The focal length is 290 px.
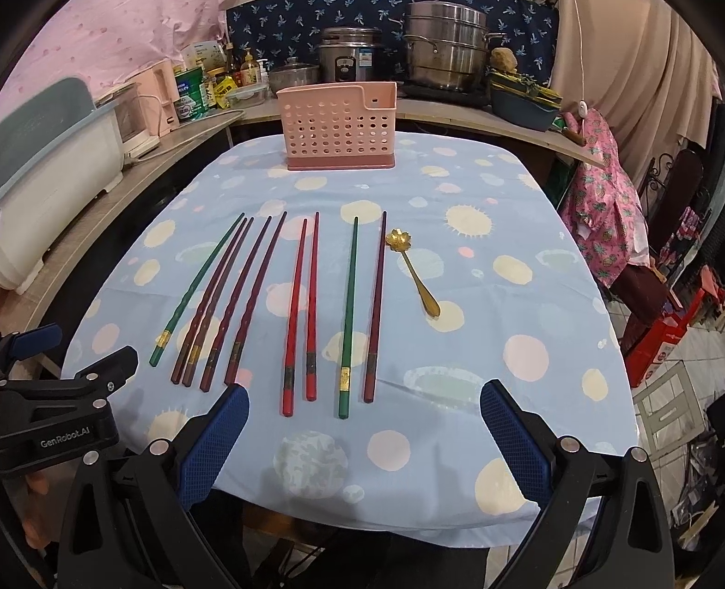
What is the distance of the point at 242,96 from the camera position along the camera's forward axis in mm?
714

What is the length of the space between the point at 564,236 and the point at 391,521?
403mm

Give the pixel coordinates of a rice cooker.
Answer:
(350, 54)

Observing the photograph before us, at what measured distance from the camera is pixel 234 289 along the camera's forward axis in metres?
0.280

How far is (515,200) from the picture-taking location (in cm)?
38.2

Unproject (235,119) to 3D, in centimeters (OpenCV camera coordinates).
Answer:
(-34.0, -47.3, 61.1)

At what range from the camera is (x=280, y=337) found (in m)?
0.240

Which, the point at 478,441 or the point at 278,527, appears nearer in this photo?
the point at 478,441

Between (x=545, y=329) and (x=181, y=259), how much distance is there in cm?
42.6

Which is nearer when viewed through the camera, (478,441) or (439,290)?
(478,441)

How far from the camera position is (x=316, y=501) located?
154mm

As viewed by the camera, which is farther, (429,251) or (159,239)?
(159,239)

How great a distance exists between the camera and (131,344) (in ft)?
0.765

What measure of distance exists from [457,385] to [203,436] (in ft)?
0.607

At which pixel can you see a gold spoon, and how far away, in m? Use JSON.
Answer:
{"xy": [413, 273], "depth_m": 0.285}

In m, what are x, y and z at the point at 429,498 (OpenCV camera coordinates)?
(0.045, 0.136, 0.152)

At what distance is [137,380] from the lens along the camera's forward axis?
0.679 feet

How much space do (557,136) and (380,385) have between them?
3.112 feet

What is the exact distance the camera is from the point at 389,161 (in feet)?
1.451
